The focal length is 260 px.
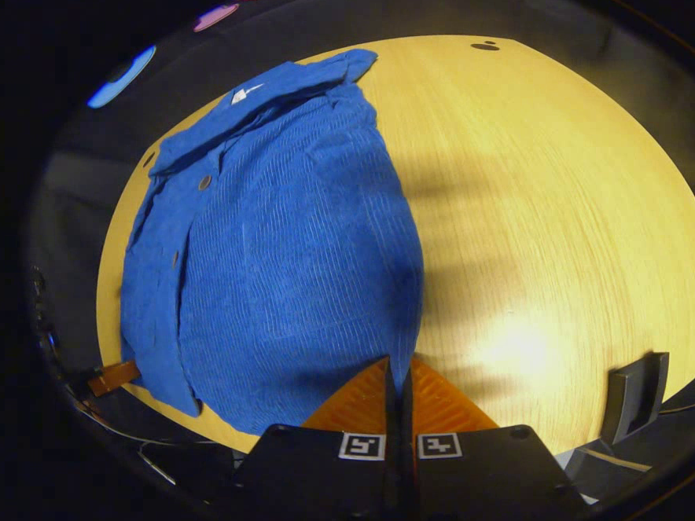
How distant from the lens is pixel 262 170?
0.747ft

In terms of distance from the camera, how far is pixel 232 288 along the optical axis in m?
0.195

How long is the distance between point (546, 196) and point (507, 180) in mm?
33

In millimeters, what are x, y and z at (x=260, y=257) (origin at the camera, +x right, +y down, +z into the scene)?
(-70, -3, 193)

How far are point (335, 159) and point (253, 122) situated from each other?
17.2cm

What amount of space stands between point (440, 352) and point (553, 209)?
142 mm

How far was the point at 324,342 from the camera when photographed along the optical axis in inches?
6.11

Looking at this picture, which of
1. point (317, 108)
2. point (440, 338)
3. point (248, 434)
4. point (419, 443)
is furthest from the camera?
point (317, 108)

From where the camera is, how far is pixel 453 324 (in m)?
0.138

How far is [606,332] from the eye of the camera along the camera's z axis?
0.305ft

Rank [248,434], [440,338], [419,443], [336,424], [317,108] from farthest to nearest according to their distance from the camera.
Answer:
[317,108] → [248,434] → [440,338] → [336,424] → [419,443]

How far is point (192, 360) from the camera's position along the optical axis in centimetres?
18.7

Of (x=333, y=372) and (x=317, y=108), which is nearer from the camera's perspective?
(x=333, y=372)

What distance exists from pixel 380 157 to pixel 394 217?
0.214 ft

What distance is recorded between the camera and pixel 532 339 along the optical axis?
11.6 cm

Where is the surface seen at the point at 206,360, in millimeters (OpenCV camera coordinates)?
(-132, 96, 184)

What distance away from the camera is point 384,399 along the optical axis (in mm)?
100

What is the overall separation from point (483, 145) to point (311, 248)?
0.169 m

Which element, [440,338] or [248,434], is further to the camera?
[248,434]

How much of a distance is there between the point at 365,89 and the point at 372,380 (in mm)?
346

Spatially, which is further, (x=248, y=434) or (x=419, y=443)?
(x=248, y=434)

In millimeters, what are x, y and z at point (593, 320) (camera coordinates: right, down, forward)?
(158, 43, 101)

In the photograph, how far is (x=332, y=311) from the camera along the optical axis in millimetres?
159
